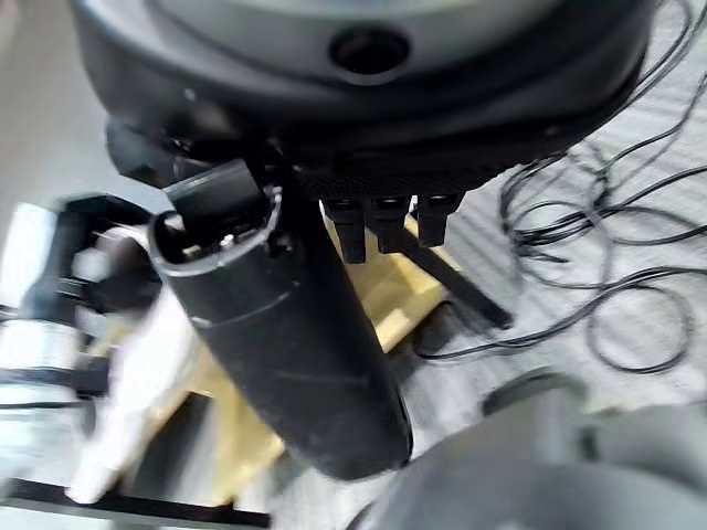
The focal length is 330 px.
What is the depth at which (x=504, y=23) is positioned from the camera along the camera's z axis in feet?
0.129

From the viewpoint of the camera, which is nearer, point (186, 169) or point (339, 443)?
point (186, 169)

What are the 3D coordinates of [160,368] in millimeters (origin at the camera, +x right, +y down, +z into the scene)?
(-181, 87, 313)

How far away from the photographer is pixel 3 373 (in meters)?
0.241

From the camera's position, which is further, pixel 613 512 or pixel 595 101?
pixel 613 512

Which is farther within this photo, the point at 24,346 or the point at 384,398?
the point at 24,346

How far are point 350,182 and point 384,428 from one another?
0.204ft

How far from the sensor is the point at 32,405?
0.246 meters

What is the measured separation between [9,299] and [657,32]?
2.622ft

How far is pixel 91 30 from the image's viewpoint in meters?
0.040

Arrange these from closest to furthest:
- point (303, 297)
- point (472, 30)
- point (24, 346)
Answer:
point (472, 30), point (303, 297), point (24, 346)

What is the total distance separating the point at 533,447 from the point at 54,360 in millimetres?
333

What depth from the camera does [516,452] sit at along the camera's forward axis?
11.4 centimetres

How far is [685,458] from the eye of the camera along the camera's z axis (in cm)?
10.4

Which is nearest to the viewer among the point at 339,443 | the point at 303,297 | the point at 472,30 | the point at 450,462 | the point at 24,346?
the point at 472,30

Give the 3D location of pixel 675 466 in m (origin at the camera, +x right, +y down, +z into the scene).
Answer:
(0.104, 0.061, 0.105)

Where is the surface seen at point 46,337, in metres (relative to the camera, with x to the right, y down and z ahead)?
(-0.247, 0.049, 0.267)

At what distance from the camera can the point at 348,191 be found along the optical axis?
66 mm

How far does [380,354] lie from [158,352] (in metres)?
0.298

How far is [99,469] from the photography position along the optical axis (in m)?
0.399

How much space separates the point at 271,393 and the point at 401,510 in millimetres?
78

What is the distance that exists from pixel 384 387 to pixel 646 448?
0.103m

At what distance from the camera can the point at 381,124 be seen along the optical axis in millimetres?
48
